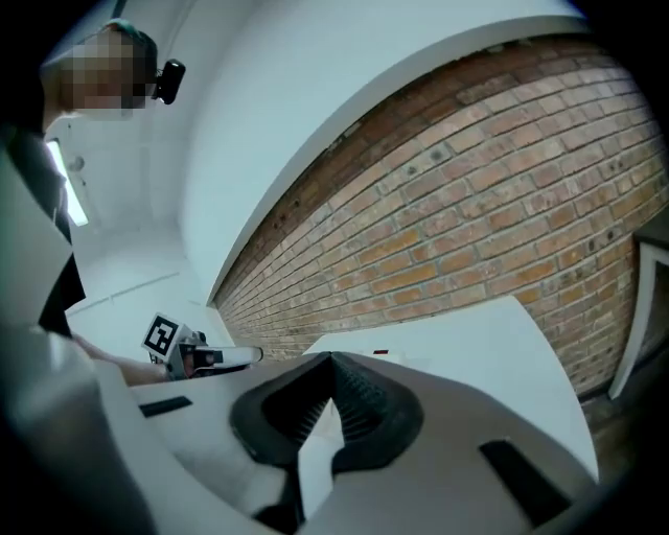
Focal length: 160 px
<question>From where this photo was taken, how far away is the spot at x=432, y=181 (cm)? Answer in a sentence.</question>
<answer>The spot at x=432, y=181 lies at roughly 36.4cm from the camera.</answer>
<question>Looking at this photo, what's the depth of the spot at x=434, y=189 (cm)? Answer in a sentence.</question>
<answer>The camera is separated from the spot at x=434, y=189 by 36.7cm.</answer>
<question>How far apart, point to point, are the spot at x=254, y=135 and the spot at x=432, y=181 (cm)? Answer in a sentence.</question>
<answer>A string stretched from the spot at x=254, y=135 to the spot at x=432, y=181 would measure 68.7cm.</answer>
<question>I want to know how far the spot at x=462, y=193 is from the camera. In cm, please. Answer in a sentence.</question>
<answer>The range from the camera to the spot at x=462, y=193 is 32.9cm.</answer>
